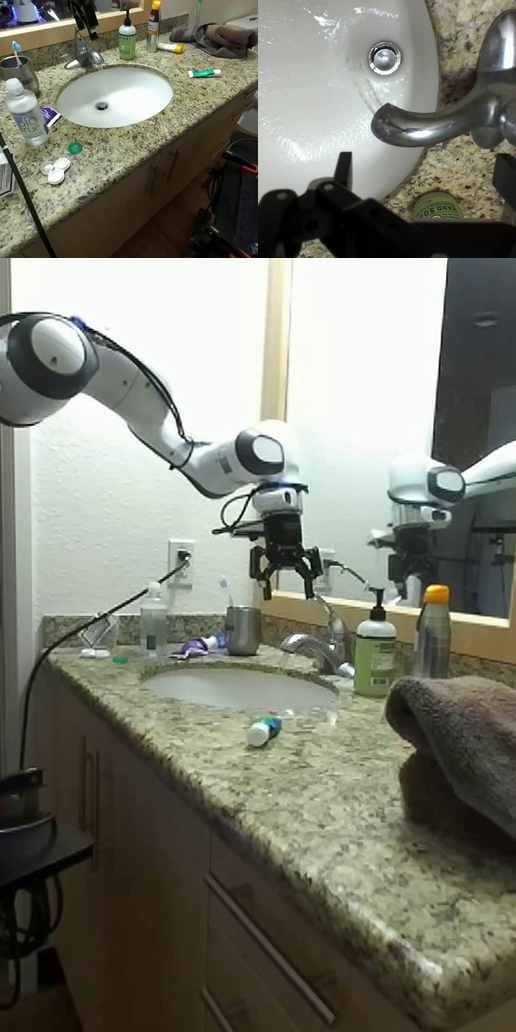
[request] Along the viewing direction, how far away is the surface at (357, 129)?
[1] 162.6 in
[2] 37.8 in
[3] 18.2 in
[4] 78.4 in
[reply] [3]
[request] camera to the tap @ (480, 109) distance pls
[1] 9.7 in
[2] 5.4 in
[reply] [1]
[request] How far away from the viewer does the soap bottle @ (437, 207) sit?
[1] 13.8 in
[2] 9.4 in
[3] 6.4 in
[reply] [1]
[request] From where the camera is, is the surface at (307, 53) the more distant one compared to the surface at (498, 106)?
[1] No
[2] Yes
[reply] [2]
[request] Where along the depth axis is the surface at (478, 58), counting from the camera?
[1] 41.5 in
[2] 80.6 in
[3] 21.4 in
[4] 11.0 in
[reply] [4]
